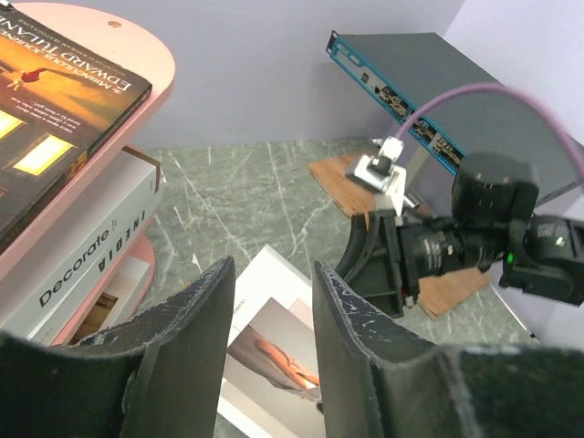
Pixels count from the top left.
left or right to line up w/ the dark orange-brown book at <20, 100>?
Left.
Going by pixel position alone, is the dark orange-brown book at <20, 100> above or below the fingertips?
Above.
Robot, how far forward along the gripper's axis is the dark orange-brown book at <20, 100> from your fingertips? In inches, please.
5.8 inches.
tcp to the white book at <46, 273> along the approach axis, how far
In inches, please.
3.0 inches.
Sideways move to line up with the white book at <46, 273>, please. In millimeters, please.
180 millimeters to the left.
